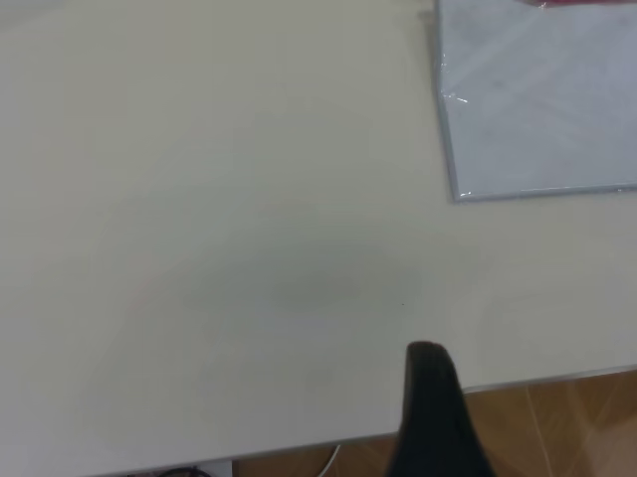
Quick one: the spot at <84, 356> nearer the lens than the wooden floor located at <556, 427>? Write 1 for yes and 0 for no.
1

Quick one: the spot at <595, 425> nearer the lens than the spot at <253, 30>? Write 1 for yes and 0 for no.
0

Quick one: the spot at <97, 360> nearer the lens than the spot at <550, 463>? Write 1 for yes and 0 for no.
1

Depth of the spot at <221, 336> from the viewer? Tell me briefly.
489 millimetres.

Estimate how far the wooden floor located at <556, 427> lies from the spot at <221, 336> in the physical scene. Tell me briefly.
Roughly 1070 millimetres.

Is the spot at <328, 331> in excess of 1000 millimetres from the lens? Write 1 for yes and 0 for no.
0

